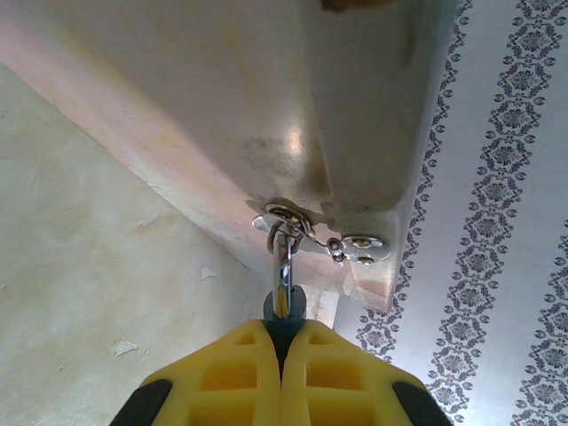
**Measure the straight-line distance from the pink tin at (222, 98) to the padlock at (285, 312). Measure in centimeters. Roughly is fine. Digits only.**
6

**what depth is the padlock at (285, 312) at
Measure in centimeters. Roughly is fine. Digits only.**
9

**Ranking the pink tin at (222, 98) and point (323, 334) by distance from the camera, which comes out farther?**
point (323, 334)

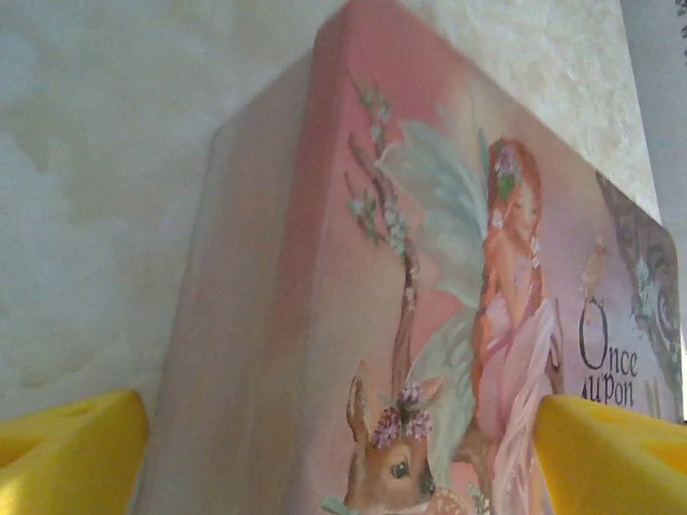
**Measure the straight-line distance from the tin at (323, 321) to point (316, 115). Measure in centimeters. Roughly is fine. Digits only.**
5

**what depth is the tin at (323, 321) at
Measure in centimeters. Roughly is fine. Digits only.**
8

**Ranking point (45, 41) and point (337, 145) by distance from the camera, which comes out farther?**
point (45, 41)

